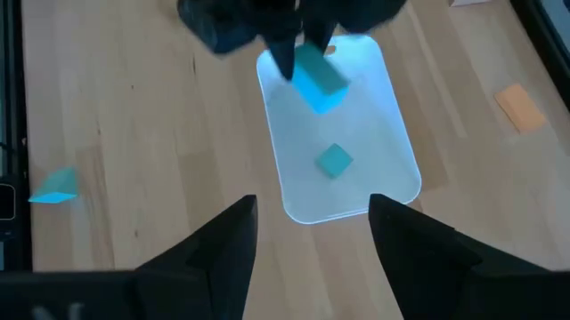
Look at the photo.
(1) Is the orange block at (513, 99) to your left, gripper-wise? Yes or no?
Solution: No.
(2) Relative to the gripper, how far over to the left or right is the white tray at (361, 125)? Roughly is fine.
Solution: Roughly 9 cm right.
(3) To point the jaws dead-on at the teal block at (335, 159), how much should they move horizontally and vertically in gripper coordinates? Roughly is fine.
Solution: Go 5 cm right and 6 cm down.
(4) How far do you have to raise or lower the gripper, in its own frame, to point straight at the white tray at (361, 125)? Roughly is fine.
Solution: Go 4 cm down.
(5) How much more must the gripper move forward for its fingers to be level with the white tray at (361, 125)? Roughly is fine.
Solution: It's 28 cm.
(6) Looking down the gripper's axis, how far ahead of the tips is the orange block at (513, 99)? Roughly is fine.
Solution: It's 30 cm.
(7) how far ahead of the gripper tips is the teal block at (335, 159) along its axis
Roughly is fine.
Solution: Close to 23 cm.
